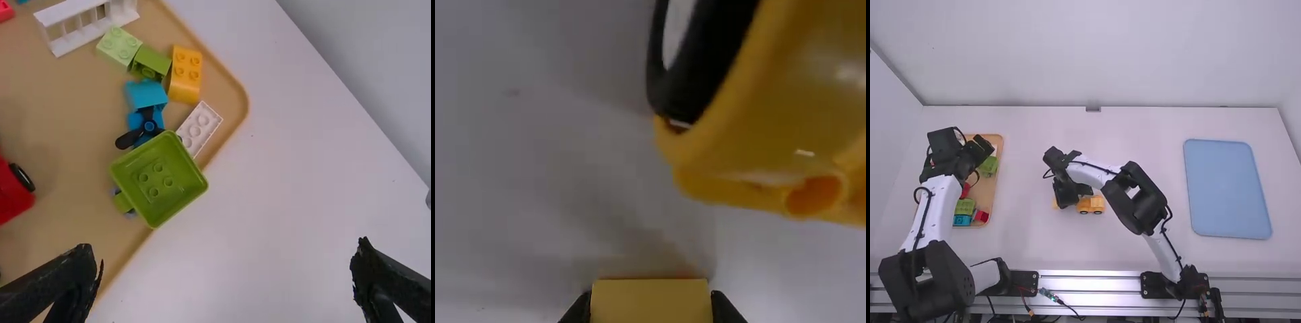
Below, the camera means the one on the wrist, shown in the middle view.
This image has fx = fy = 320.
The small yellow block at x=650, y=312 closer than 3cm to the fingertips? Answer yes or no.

Yes.

